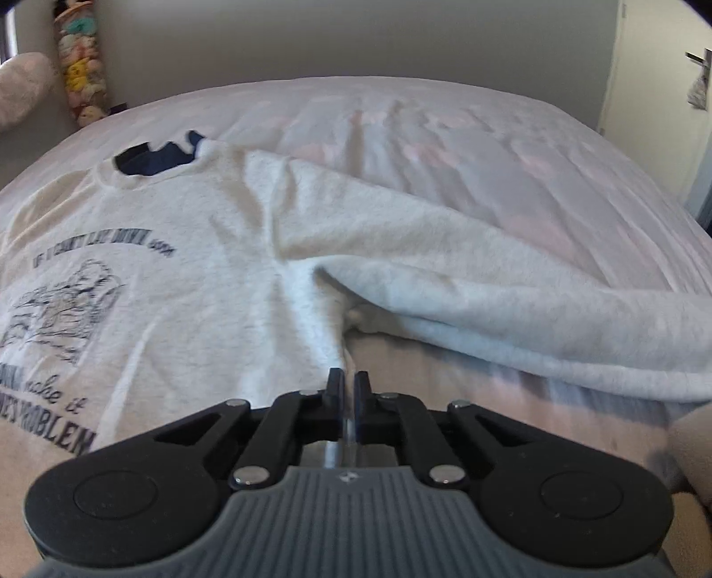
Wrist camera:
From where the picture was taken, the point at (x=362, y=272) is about 17.8cm away.
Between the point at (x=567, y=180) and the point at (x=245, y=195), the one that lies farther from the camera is the point at (x=567, y=180).
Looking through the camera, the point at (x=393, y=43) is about 126.0cm away.
